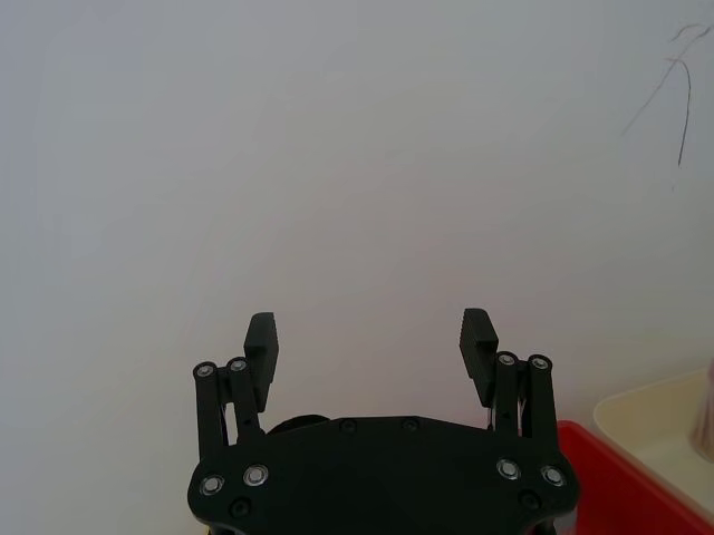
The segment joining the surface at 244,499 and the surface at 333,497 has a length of 0.02 meters.
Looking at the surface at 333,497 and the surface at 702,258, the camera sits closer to the surface at 333,497.
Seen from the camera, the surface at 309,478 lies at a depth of 0.10 meters.
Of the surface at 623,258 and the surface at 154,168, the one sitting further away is the surface at 623,258.
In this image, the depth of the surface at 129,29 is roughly 0.32 meters.
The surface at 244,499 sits 0.10 meters from the camera.
